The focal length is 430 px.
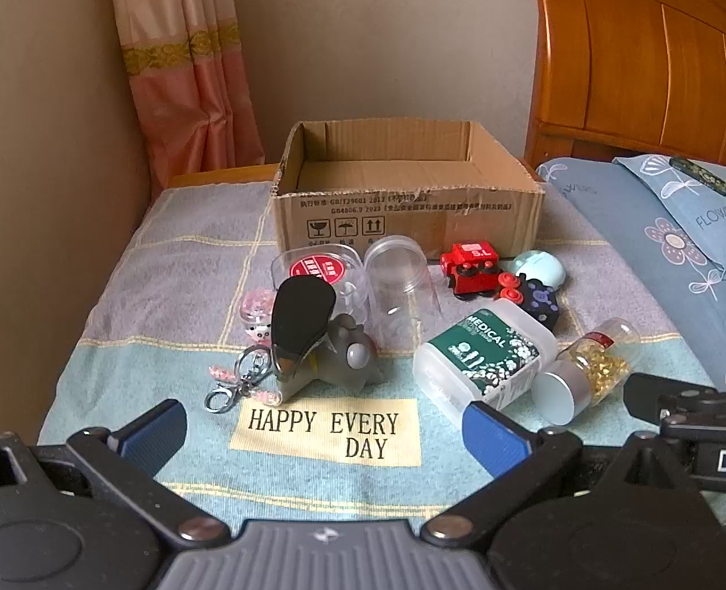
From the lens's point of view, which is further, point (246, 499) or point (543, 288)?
point (543, 288)

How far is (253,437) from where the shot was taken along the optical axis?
26.0cm

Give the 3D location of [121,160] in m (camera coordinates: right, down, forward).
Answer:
(-0.470, -0.270, 0.709)

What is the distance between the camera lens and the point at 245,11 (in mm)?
859

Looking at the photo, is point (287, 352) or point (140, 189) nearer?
point (287, 352)

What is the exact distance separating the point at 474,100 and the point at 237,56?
614mm

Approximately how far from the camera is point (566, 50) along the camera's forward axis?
0.765m

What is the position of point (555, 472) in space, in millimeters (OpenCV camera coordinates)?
(41, 37, 77)

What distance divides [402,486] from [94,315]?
1.036ft

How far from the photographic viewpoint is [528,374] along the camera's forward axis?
0.855 ft

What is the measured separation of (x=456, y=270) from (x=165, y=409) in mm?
285

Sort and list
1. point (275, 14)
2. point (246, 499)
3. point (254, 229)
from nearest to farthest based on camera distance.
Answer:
point (246, 499), point (254, 229), point (275, 14)

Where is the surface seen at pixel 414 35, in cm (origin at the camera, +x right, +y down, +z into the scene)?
(14.2, -64.8, 91.6)

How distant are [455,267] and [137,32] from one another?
0.700 metres

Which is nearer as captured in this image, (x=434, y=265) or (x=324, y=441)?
(x=324, y=441)

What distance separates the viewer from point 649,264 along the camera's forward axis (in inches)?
23.72

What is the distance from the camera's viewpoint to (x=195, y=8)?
0.585 meters

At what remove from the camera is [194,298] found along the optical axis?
14.46 inches

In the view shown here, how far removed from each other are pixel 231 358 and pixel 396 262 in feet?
0.513

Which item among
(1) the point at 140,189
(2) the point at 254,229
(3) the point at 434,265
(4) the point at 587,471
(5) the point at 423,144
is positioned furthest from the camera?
(1) the point at 140,189

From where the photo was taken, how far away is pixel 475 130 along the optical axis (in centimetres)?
54.5

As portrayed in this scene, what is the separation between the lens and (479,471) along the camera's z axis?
243 millimetres

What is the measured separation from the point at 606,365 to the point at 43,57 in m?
0.798
